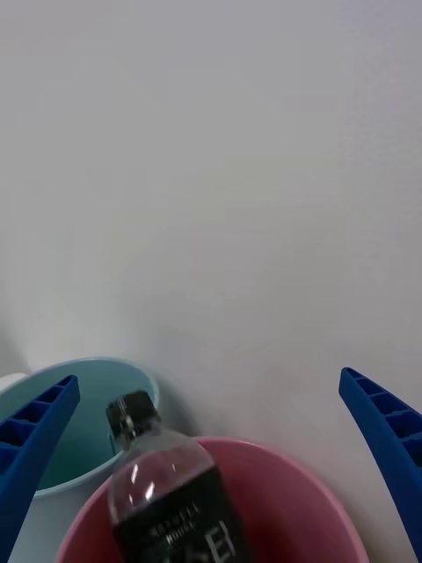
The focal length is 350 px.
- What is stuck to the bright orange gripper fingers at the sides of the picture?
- The gripper fingers are blue, not orange.
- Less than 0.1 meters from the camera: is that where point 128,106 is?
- No
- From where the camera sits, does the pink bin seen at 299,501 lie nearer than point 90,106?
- Yes
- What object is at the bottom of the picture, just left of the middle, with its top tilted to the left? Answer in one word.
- Bottle
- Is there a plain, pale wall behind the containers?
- Yes, a plain, pale wall is behind them.
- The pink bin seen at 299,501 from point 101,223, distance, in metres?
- 0.296 meters
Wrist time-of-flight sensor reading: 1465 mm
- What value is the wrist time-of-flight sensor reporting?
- 1465 mm
